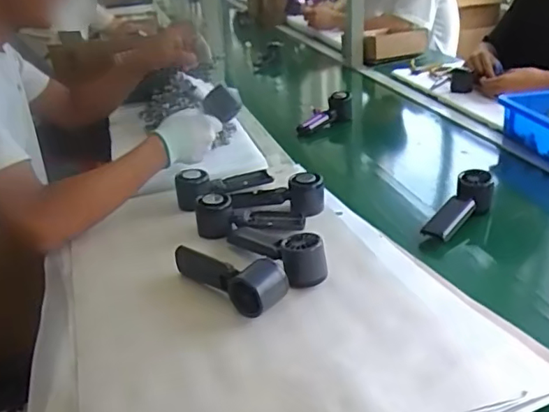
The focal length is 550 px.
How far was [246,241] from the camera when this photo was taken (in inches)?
30.82

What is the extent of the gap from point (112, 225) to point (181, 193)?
123 millimetres

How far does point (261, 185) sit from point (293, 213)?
0.12 metres

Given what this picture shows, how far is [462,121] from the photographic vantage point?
4.213 ft

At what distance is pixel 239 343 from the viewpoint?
0.62m

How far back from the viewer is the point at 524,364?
54.7 centimetres

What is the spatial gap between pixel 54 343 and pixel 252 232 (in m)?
0.30

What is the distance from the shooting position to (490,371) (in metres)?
0.54

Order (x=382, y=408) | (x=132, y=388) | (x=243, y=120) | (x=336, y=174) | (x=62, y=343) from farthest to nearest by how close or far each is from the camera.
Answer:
(x=336, y=174)
(x=243, y=120)
(x=62, y=343)
(x=132, y=388)
(x=382, y=408)

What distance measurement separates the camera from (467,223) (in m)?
0.84

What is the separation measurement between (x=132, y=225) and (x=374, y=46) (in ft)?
3.91

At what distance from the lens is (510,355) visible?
559mm

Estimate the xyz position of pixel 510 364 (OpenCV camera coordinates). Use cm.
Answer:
(23.5, 15.8, 54.7)

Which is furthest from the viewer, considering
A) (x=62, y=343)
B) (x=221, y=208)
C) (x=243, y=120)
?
(x=243, y=120)

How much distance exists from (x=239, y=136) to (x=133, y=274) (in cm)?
47.7

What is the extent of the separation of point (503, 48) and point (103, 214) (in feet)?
3.98

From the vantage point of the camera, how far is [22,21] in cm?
104.3

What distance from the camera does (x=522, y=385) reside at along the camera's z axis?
521 millimetres

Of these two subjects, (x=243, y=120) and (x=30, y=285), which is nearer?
(x=30, y=285)

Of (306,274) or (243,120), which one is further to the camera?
(243,120)

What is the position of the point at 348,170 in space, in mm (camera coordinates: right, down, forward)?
(200, -96, 1488)

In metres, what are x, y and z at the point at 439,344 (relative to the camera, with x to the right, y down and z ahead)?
(0.174, 0.146, 0.581)
